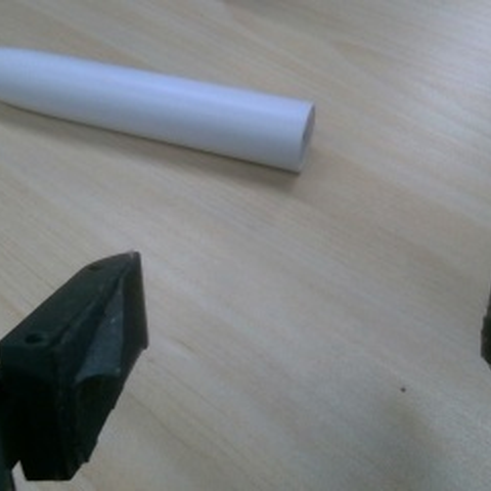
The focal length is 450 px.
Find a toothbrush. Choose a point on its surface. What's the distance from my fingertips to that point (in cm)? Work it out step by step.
Where the fingertips would meet: pixel (308, 271), depth ≈ 11.2 cm
Toothbrush: pixel (240, 123), depth ≈ 16.7 cm
Forward = object depth - fingertip depth = 16.7 - 11.2 = 5.5 cm
Right of the fingertips ≈ -2.1 cm
Down from the fingertips ≈ -5.2 cm
Total distance = sqrt(forward^2 + right^2 + down^2) = sqrt(5.5^2 + (-2.1)^2 + (-5.2)^2) = 7.9 cm
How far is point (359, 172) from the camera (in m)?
0.17
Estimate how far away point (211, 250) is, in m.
0.16
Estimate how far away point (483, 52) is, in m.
0.21
